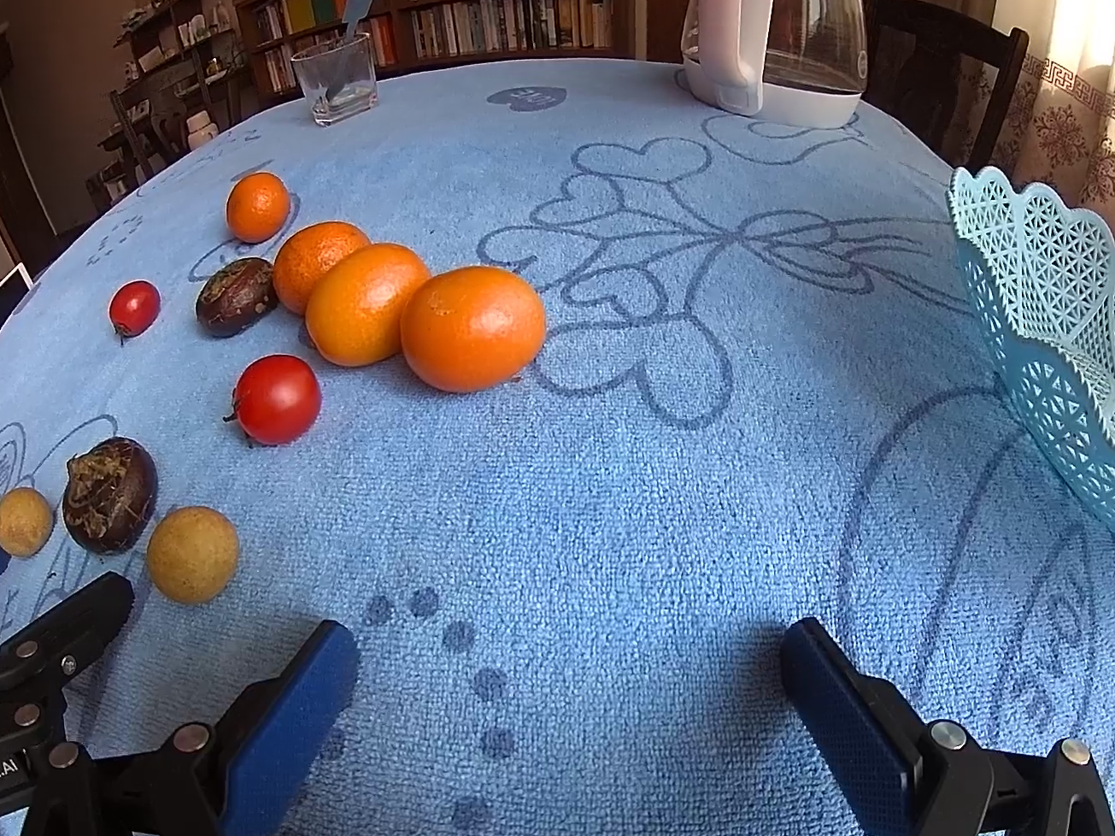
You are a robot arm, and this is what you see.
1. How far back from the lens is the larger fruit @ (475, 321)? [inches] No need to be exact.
about 5 inches
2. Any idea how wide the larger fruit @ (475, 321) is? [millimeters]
about 40 millimeters
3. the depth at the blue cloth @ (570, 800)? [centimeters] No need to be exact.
about 9 centimeters
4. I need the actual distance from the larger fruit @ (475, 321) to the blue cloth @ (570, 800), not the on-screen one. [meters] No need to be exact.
about 0.12 meters
